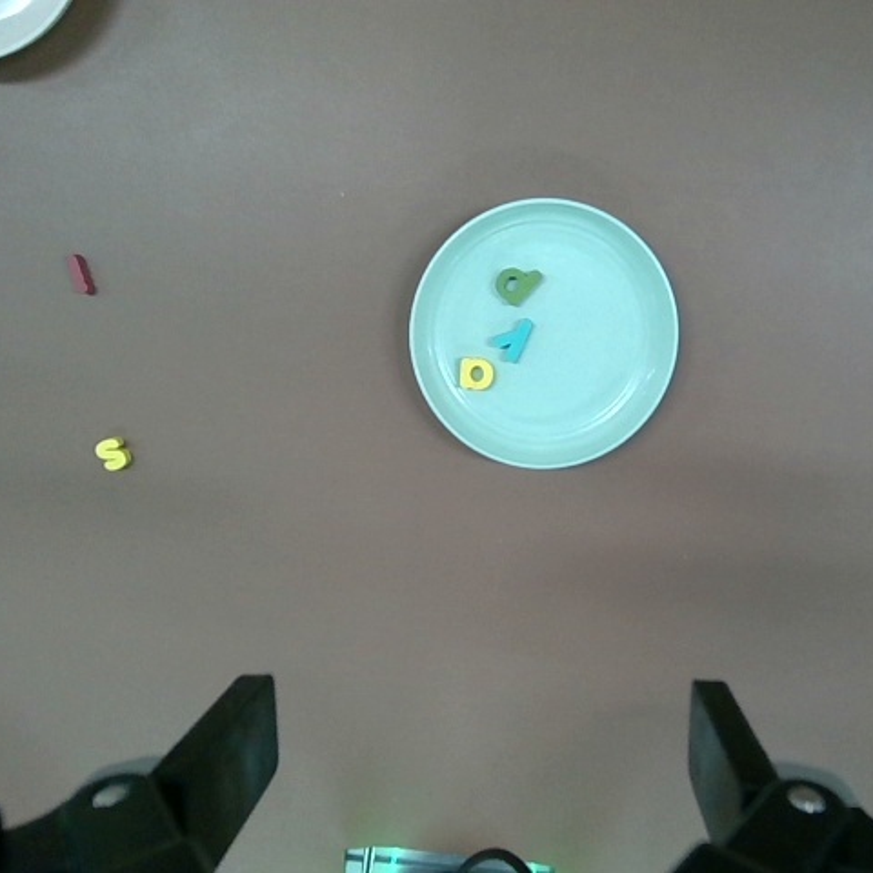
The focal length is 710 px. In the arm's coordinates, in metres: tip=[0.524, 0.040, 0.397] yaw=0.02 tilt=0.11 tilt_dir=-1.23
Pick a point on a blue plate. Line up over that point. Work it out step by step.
Blue plate: at (590, 377)
Going straight down, the gripper lands at: (499, 405)
Offset right in the picture ≈ 0.071 m
Offset up in the picture ≈ 0.021 m
Picture right, in the arm's axes = (cos(yaw), sin(yaw)) = (cos(0.02), sin(0.02)) = (1.000, 0.020)
Picture up, in the arm's axes = (-sin(yaw), cos(yaw)) = (-0.020, 1.000)
Move = offset right × picture right + offset up × picture up = 0.071 × (1.000, 0.020) + 0.021 × (-0.020, 1.000) = (0.071, 0.022) m
Goal = tip + move = (0.524, 0.040) + (0.071, 0.022) = (0.595, 0.062) m
Distance to move = √(0.071² + 0.022²) = 0.074 m
Lined up already (within 0.02 m)? 0.074 ≥ 0.02, so no
